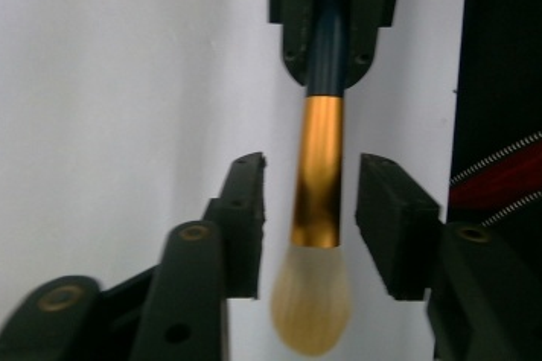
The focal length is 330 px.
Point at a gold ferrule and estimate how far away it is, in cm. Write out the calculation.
Position in the image: (317, 200)
Opposite edges: (314, 245), (321, 96)
Size in the image = √((321 − 314)² + (245 − 96)²) = 149 px
True size ≈ 4.5 cm
Depth = focal length × true size ÷ size in the image = 330 × 4.5 ÷ 149 = 10.0 cm
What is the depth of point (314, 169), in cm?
10.0
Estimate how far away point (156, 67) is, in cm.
18.4
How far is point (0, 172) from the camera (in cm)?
17.9
